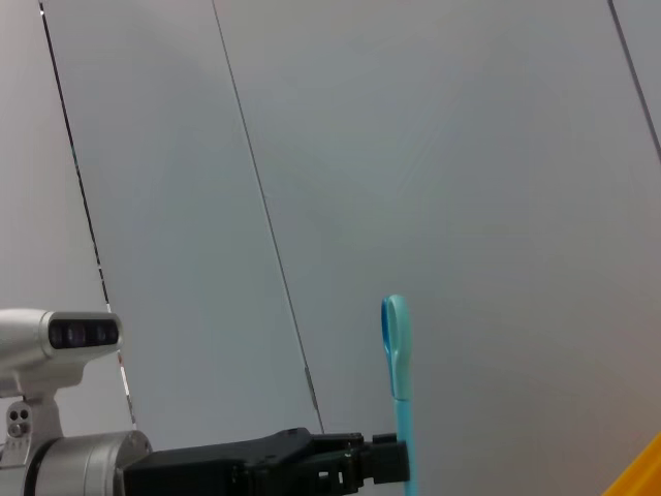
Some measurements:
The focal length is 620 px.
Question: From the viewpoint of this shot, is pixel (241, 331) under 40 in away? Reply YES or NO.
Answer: YES

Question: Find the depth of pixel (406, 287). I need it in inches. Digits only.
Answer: 23.1

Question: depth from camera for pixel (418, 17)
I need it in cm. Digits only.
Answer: 55.2

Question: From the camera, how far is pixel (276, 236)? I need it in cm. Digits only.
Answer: 69.8

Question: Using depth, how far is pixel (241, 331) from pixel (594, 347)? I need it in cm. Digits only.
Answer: 41.8

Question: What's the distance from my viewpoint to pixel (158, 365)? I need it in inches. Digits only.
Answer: 35.1

